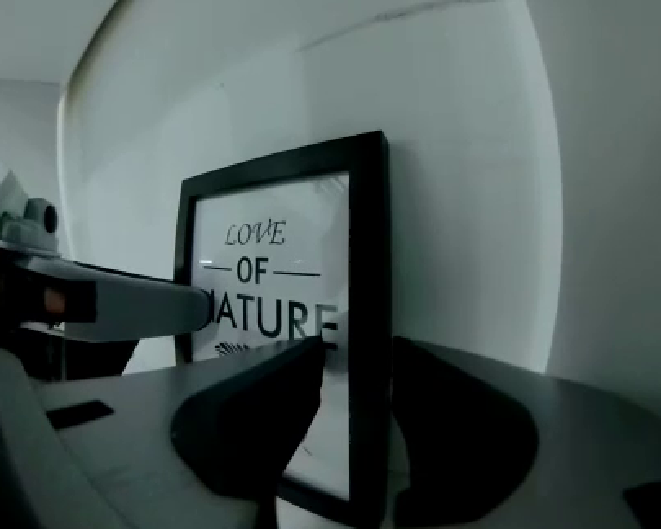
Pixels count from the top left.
As seen in the photo, which lies farther from the camera: the point at column 154, row 79 or the point at column 446, row 142?
A: the point at column 154, row 79
B: the point at column 446, row 142
A: the point at column 154, row 79
As seen in the photo, which lies farther from the camera: the point at column 286, row 250 or the point at column 150, row 183?
A: the point at column 286, row 250
B: the point at column 150, row 183
B: the point at column 150, row 183
As seen in the photo, which lies farther from the camera: the point at column 224, row 110 or the point at column 474, row 332?
A: the point at column 224, row 110
B: the point at column 474, row 332
A: the point at column 224, row 110
From the point at column 224, row 110, how far is the point at column 154, row 79?
A: 13 cm
B: 28 cm
C: 118 cm
D: 57 cm
A: 13 cm
What's the distance from my viewpoint to the point at column 565, row 356?
A: 8 cm
B: 4 cm
A: 8 cm
Can you estimate how far the point at column 446, row 142 is from the point at column 565, row 356?
A: 11 cm
B: 20 cm
A: 11 cm
